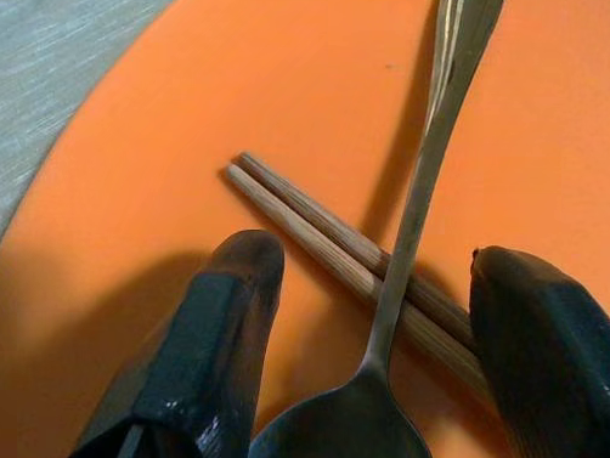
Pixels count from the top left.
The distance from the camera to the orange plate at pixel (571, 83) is 0.126 metres.
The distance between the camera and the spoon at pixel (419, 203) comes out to 0.116 metres.
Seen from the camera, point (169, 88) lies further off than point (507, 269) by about 0.052 metres.
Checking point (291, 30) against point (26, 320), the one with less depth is point (26, 320).
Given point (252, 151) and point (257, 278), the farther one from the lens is point (252, 151).
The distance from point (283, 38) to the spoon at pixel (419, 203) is 0.066 metres.
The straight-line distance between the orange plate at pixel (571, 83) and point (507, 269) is 0.069 metres.
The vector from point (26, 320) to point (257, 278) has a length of 0.064 metres.
